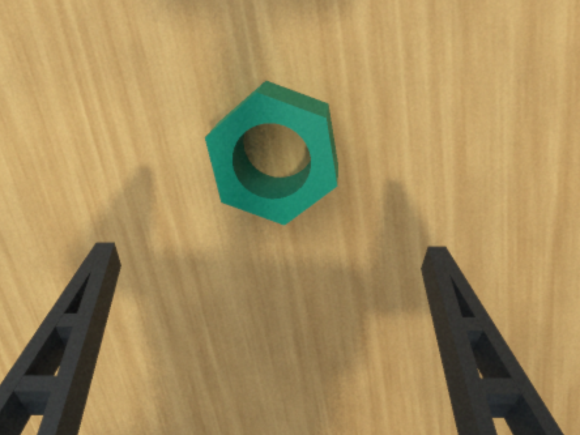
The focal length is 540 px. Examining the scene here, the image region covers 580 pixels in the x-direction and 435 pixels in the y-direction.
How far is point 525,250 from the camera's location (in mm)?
194

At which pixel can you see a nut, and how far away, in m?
[261,186], 0.181 m

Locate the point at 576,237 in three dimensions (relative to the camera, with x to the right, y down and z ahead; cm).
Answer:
(10.1, 0.7, 19.0)

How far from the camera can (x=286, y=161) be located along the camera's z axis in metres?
0.189

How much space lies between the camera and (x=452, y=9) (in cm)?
16.3

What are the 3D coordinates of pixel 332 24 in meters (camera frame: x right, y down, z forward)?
(0.013, -0.061, 0.169)

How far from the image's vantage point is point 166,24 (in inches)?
6.83

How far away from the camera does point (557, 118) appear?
0.174 m

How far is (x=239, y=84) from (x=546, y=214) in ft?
0.378

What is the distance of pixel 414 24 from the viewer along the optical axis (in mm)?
166

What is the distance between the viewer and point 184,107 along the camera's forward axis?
18.5 cm

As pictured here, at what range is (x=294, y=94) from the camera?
6.82 inches
